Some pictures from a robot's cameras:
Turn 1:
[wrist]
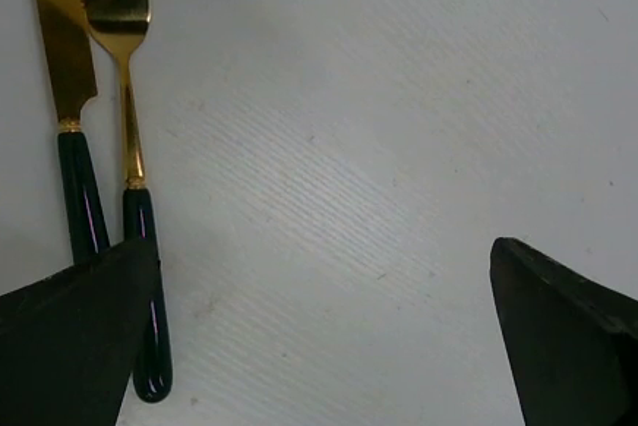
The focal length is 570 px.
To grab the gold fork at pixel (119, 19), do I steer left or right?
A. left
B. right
A.
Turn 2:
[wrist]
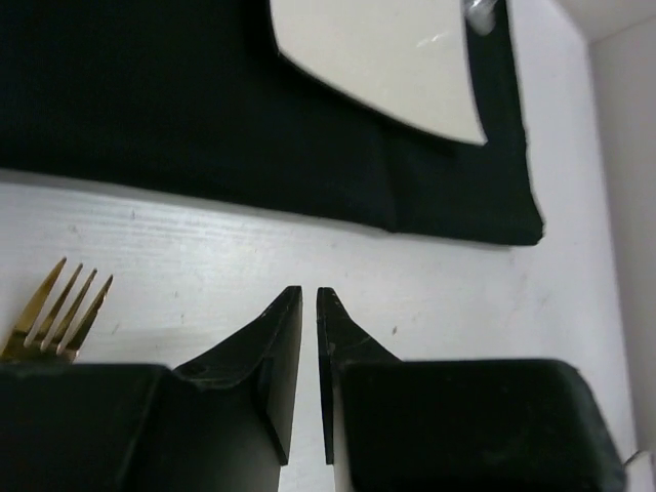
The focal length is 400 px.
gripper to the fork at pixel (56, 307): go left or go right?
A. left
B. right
A.
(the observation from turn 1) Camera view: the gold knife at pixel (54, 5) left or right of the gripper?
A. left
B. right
A.
